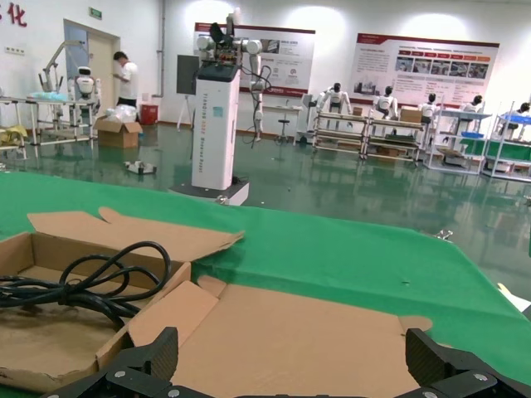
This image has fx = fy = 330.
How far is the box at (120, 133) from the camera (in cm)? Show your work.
Physical size: about 58.7 cm
Opposite edges: (98, 131), (137, 136)
Size in the image = sqrt((137 - 98)^2 + (136 - 131)^2) = 39 px
Distance = focal length * physical size / size in the image = 330 * 58.7 / 39 = 496.7 cm
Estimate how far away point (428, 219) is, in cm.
333.5
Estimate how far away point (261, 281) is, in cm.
49.1
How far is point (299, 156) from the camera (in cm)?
568.6
